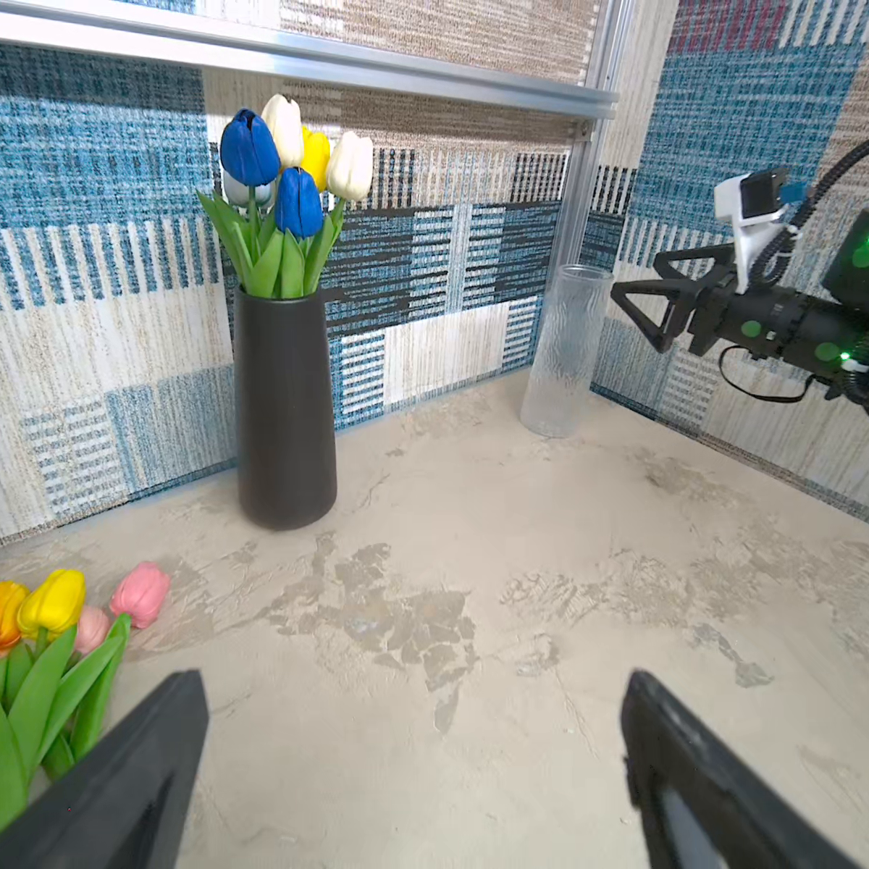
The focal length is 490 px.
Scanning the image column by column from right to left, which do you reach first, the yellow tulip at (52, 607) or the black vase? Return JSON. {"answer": "the black vase"}
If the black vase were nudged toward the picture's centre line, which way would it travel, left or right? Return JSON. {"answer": "right"}
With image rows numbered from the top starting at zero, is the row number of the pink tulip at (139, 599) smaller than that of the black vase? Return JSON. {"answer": "no"}
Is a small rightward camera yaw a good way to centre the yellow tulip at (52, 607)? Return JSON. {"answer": "no"}
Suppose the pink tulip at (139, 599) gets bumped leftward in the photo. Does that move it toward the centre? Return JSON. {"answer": "no"}
